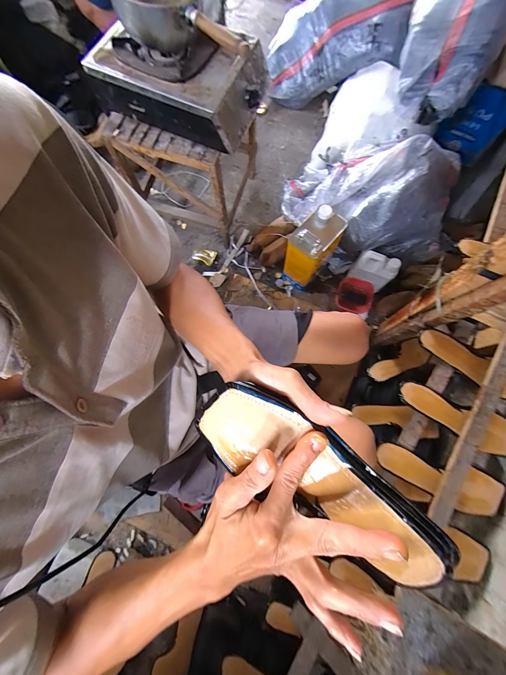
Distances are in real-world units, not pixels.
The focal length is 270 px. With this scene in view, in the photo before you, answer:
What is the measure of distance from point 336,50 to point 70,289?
4.885 ft

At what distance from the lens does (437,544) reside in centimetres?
21.4

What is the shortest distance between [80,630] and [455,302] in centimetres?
75.1

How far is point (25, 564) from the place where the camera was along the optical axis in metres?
0.205

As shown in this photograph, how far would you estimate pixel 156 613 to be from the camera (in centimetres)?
24.8

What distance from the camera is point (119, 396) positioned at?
26.7 cm

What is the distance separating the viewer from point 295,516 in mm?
218

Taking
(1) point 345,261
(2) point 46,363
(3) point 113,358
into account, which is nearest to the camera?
(2) point 46,363

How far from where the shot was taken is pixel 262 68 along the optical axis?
703mm

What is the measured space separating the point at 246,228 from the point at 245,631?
1270 millimetres

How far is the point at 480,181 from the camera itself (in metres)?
1.162

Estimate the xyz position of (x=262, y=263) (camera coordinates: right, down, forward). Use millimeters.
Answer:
(36, -286, 1031)

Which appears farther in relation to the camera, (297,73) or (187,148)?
(297,73)

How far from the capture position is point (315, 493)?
9.20 inches

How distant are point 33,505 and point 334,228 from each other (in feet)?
2.897

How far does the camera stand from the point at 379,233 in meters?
0.783

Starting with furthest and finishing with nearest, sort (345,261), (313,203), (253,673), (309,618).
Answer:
1. (345,261)
2. (313,203)
3. (253,673)
4. (309,618)

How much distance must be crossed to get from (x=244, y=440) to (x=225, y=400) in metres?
0.041

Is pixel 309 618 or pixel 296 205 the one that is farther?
pixel 296 205

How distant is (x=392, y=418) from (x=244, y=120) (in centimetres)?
90.3

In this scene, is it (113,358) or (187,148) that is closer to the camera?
(113,358)

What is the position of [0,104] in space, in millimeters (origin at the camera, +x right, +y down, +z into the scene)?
(-153, -141, 161)

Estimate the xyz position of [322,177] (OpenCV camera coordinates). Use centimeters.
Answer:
(24.2, -55.5, 92.2)
